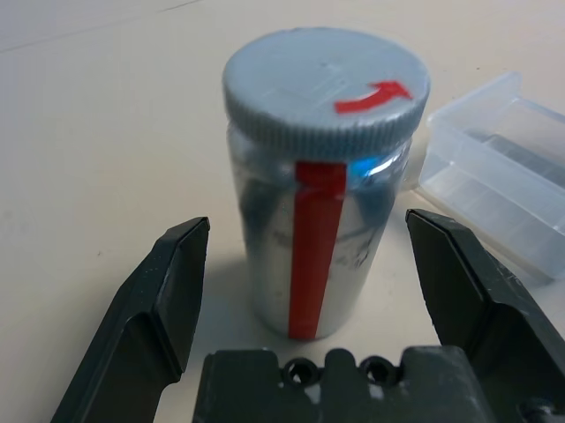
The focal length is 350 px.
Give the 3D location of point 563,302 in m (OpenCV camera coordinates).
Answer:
(0.132, 0.042, 0.162)

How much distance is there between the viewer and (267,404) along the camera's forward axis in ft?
0.189

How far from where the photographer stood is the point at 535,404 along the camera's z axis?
0.061 meters

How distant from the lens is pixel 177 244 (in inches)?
3.84

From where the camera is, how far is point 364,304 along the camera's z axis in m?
0.161

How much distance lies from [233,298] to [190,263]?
6.9 cm

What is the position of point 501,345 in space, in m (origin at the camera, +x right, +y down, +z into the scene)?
(0.048, 0.029, 0.075)

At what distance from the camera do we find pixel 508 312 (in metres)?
0.072

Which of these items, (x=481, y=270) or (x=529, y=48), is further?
(x=529, y=48)

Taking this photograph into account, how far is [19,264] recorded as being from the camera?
0.172 meters

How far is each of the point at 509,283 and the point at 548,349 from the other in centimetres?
1.7

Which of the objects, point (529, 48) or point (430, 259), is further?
point (529, 48)

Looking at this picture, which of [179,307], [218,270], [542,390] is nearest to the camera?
[542,390]

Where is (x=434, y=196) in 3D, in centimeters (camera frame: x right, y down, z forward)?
(9.0, -0.9, 20.5)

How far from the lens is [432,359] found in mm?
63

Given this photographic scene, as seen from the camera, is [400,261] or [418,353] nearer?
[418,353]

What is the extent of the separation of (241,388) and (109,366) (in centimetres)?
2.8

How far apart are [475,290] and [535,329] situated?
0.014m

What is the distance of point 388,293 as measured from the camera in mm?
165

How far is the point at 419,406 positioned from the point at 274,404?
23 millimetres

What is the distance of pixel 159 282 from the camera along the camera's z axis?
0.085m

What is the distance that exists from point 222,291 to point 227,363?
0.345ft

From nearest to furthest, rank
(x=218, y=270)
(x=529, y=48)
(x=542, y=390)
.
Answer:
(x=542, y=390)
(x=218, y=270)
(x=529, y=48)
